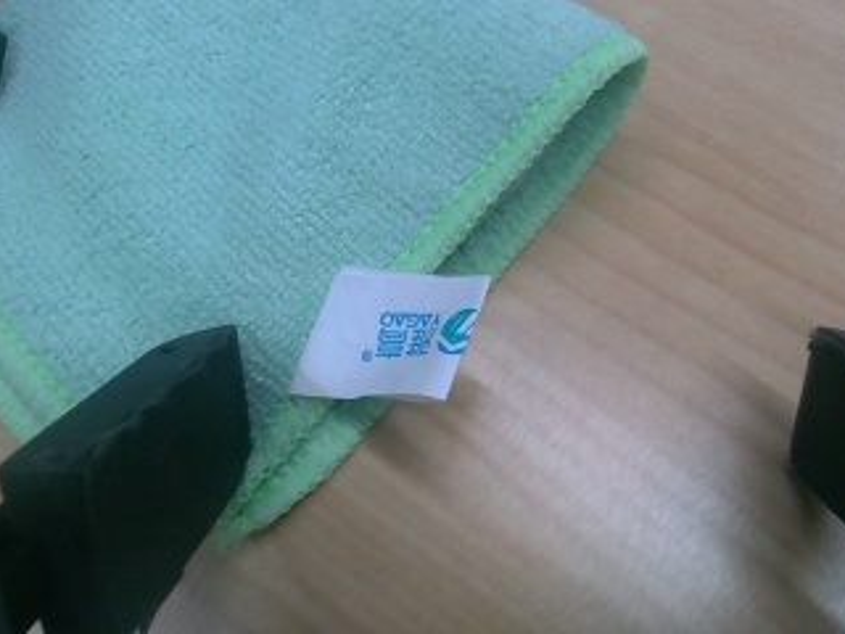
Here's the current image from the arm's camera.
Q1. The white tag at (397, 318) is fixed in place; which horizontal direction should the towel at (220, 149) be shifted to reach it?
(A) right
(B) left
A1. A

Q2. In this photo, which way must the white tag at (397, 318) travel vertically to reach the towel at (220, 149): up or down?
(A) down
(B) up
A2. B

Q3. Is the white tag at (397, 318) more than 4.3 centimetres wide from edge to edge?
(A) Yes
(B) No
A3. B

